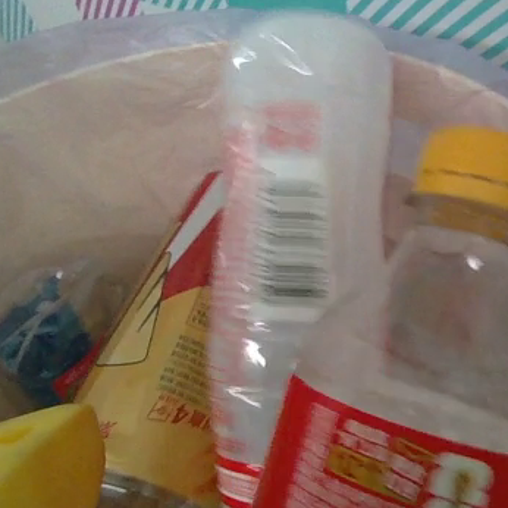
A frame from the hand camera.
1. In the camera's view, should the gripper head left or right to get from the yellow cap seen at (482, 168) to the white-labelled bottle seen at (295, 231)?
Left
2. If an outpainting tool extended the scene outward past the white-labelled bottle seen at (295, 231), away from the yellow cap seen at (482, 168), which border would grow, left or right?
Left
